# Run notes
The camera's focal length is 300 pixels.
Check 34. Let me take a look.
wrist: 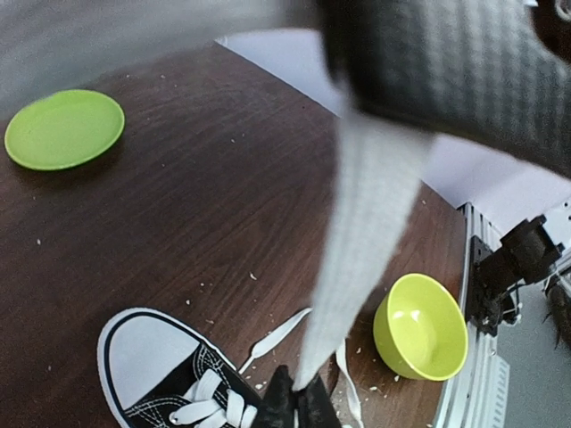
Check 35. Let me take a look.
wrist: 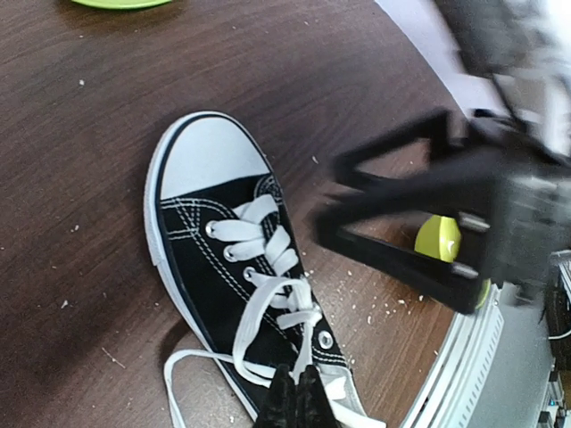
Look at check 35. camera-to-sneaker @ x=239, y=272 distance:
17cm
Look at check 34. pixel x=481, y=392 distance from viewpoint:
29cm
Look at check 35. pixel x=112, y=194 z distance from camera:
17cm
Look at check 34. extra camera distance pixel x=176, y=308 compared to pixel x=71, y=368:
7cm
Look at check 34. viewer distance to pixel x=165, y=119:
36cm
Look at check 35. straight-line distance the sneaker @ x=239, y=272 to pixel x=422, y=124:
13cm
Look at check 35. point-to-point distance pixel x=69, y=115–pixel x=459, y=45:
24cm
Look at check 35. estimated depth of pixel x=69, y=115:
16cm
